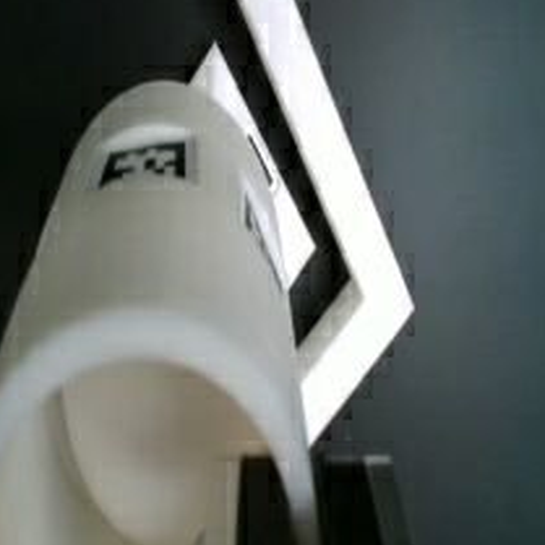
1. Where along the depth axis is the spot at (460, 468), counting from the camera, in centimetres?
27.3 centimetres
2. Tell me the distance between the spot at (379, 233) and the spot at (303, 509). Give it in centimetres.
15.9 centimetres
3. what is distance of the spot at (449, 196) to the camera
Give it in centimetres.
25.1 centimetres
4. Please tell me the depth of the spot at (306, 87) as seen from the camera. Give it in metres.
0.208 metres
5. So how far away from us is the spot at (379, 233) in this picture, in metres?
0.220 metres
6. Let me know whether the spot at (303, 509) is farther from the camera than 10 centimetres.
no
